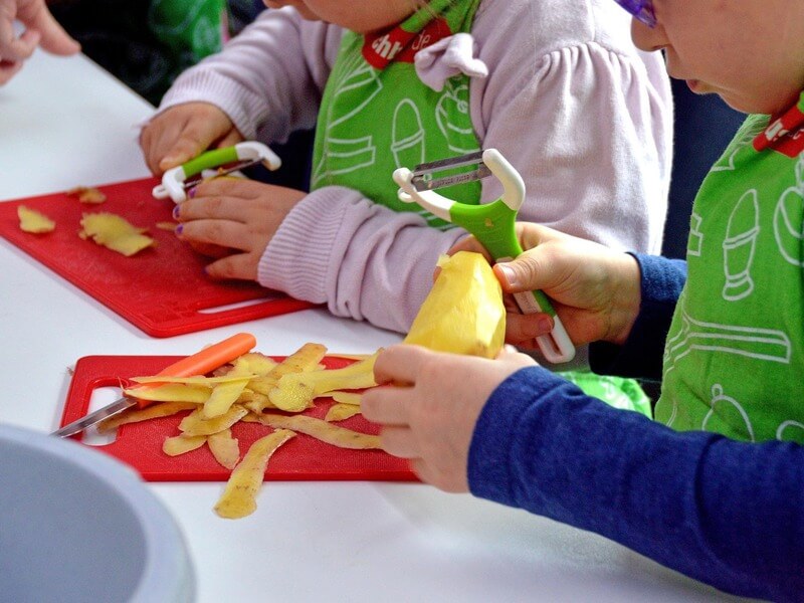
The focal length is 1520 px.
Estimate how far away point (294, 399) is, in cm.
89.3
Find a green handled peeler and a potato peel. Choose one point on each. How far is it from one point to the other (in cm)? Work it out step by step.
Green handled peeler: pixel (486, 223), depth ≈ 90.7 cm
Potato peel: pixel (322, 430), depth ≈ 87.2 cm
Difference in the image plane ≈ 15.4 cm
Depth difference = 90.7 − 87.2 = 3.5 cm
Straight-line distance = √(difference in the image plane² + depth difference²) = √(15.4² + 3.5²) = 15.8 cm
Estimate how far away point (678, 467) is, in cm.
74.2
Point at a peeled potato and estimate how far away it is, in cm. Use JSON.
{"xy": [462, 310], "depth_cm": 83.4}
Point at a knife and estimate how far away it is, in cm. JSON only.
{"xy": [174, 369], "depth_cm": 91.7}
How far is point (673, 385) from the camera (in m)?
0.91
